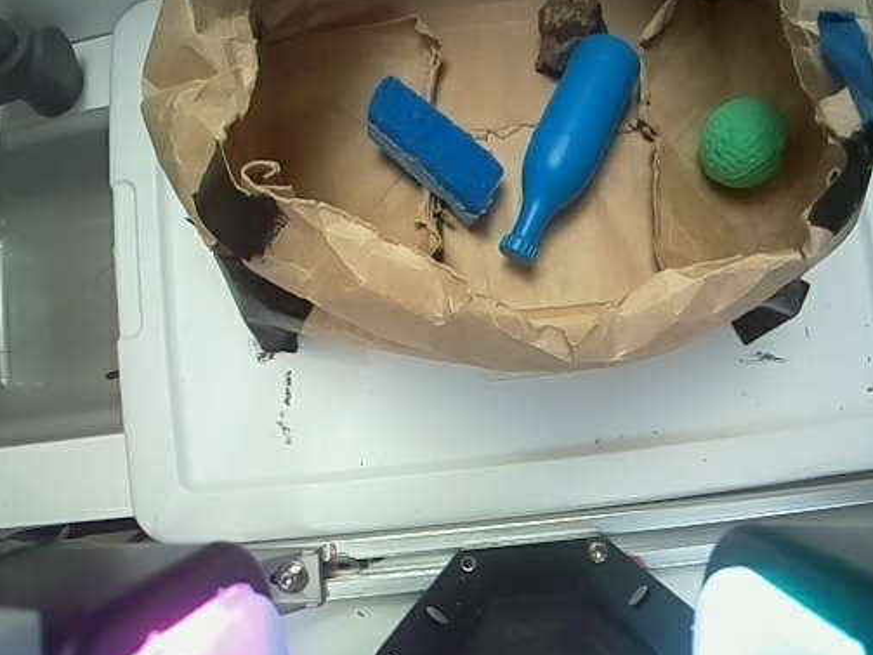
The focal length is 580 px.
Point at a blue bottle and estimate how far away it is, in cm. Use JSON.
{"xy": [570, 143], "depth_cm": 25.2}
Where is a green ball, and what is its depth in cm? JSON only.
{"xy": [743, 150], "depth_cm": 24.7}
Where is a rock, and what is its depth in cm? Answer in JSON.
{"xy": [570, 19], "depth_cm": 25.9}
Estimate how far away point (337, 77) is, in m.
0.286
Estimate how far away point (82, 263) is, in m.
0.360
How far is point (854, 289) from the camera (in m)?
0.270
